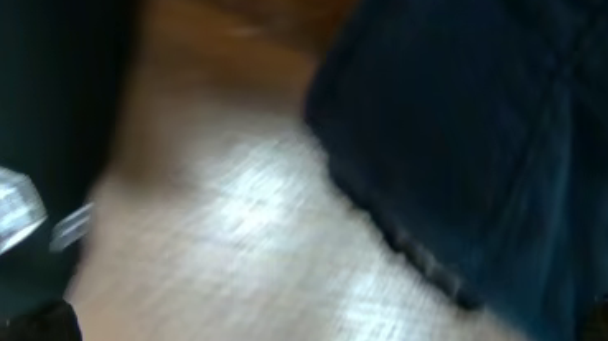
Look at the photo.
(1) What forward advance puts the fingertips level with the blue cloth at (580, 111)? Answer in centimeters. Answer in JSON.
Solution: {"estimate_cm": 3.1}
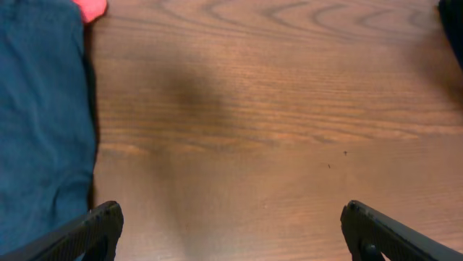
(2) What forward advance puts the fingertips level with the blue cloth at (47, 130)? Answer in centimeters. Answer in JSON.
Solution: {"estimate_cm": 17.2}
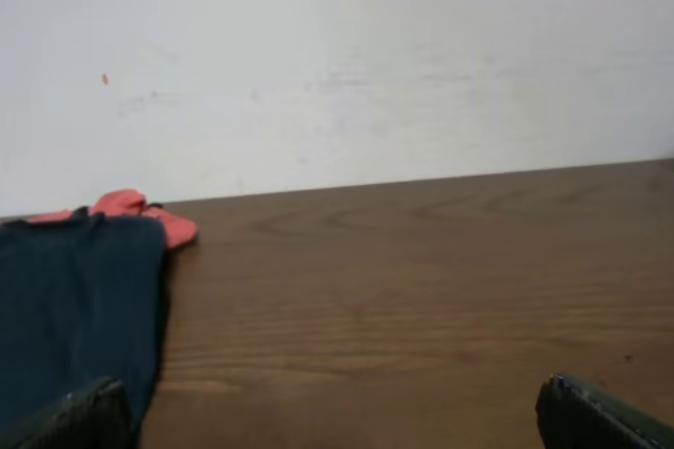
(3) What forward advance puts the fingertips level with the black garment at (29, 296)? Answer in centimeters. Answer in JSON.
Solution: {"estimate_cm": 24.5}
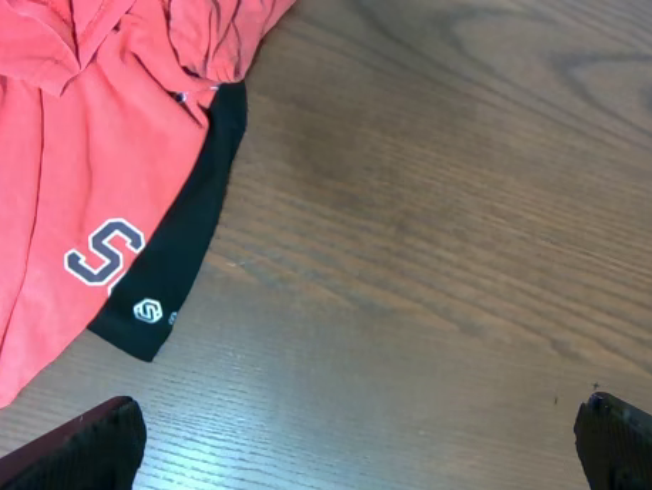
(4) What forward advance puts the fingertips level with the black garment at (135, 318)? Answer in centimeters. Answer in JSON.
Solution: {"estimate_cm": 20.1}
